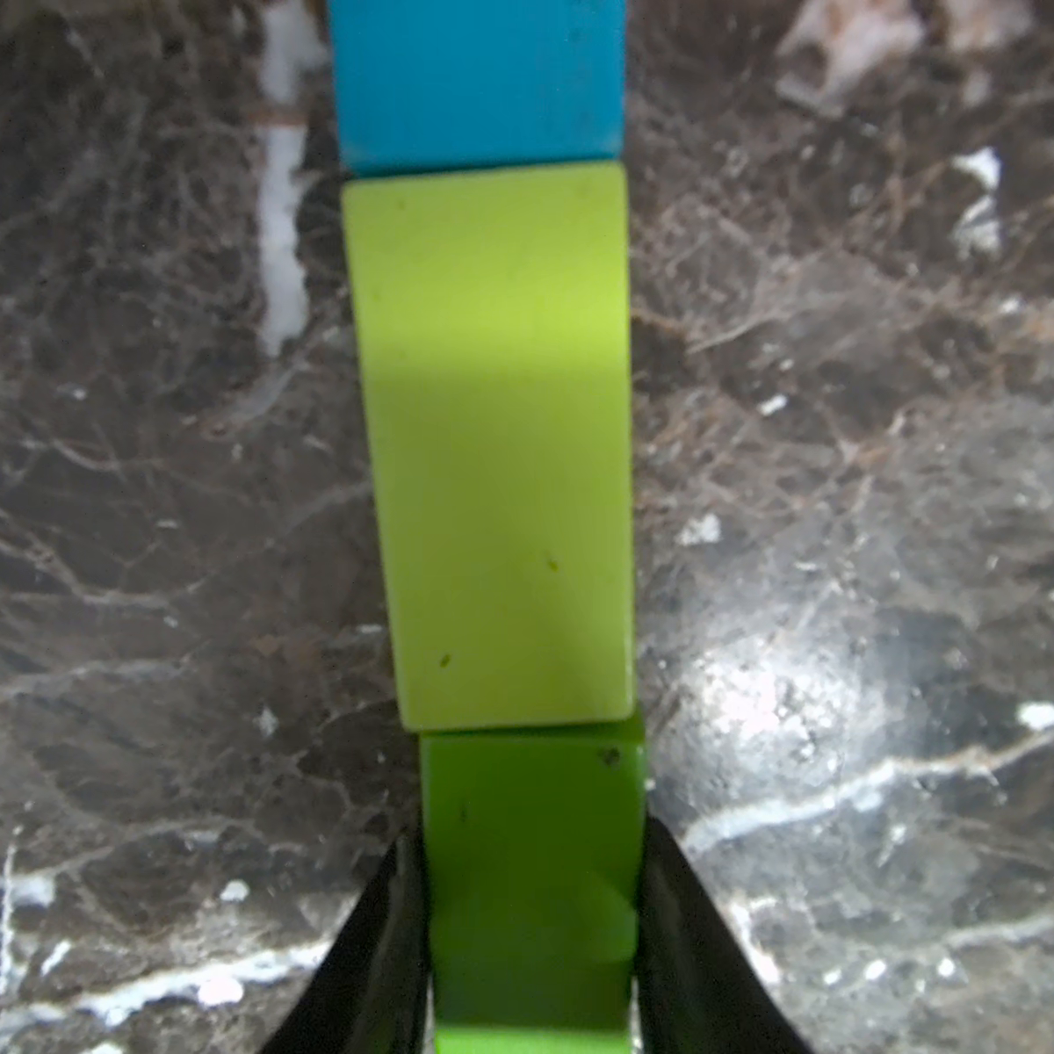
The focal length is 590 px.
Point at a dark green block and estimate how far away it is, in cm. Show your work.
Position in the image: (531, 876)
Edge pixels: (428, 893), (637, 887)
Size in pixels = √((637 - 428)² + (893 - 887)²) = 209 px
Actual size ≈ 2.8 cm
Depth = focal length × actual size / size in pixels = 590 × 2.8 / 209 = 7.9 cm
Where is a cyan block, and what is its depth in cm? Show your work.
Position in the image: (476, 82)
Edge pixels: (335, 89), (624, 89)
Size in pixels = 624 - 335 = 289 px
Actual size ≈ 2.9 cm
Depth = focal length × actual size / size in pixels = 590 × 2.9 / 289 = 5.9 cm
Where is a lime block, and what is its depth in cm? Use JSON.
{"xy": [496, 437], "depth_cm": 6.7}
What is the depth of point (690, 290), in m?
0.077
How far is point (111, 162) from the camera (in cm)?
7.4
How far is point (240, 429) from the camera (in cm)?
8.2
